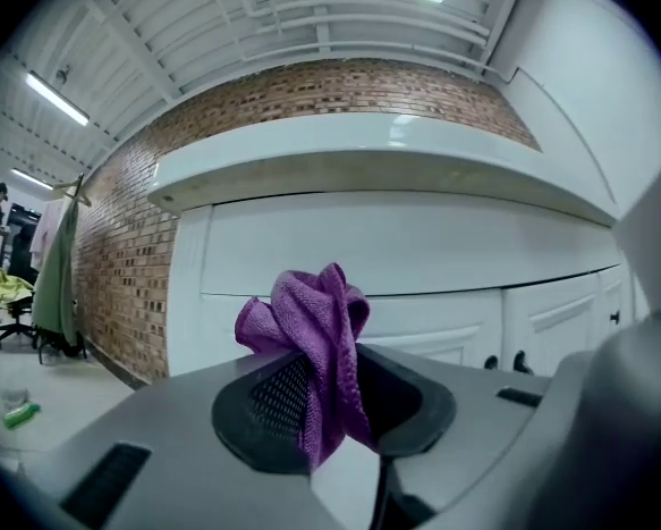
> At which pixel can you see any cloth, and how far away, in centimetres?
x=312, y=335, 9.5 cm
